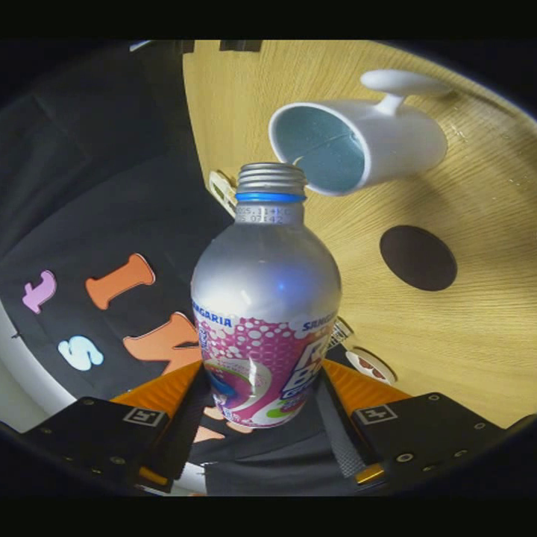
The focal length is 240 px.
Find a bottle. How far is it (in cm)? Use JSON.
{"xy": [265, 282], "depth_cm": 7.9}
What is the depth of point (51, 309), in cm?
58.6
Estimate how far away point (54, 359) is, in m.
0.589
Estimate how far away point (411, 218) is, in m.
0.157
